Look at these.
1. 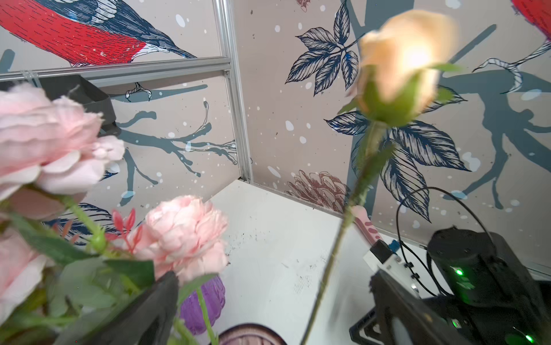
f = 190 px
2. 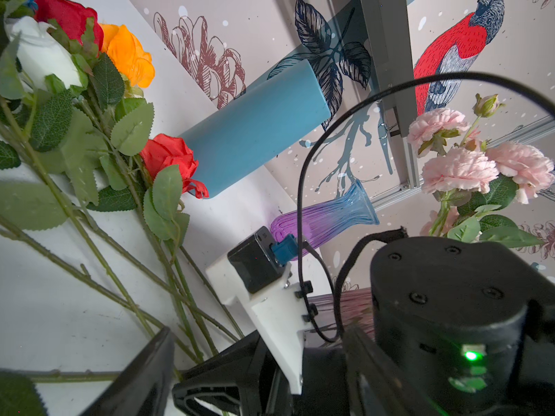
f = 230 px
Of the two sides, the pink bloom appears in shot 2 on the right.
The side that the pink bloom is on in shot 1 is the left.
